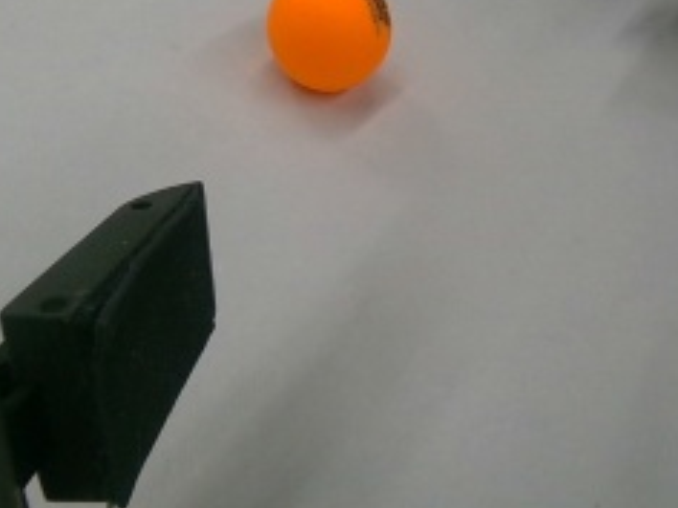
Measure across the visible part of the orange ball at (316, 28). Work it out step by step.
Actual size ≈ 3.7 cm
Opposite edges: (268, 28), (389, 28)
Size in pixels = 389 - 268 = 121 px
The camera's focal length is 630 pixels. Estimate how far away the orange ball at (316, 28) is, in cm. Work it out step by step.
Depth = focal length × actual size / size in pixels = 630 × 3.7 / 121 = 19.3 cm
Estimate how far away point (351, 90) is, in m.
0.218
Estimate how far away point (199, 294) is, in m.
0.093
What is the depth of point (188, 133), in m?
0.191
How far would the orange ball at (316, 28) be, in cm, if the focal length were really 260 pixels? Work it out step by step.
Depth = focal length × actual size / size in pixels = 260 × 3.7 / 121 = 8.0 cm
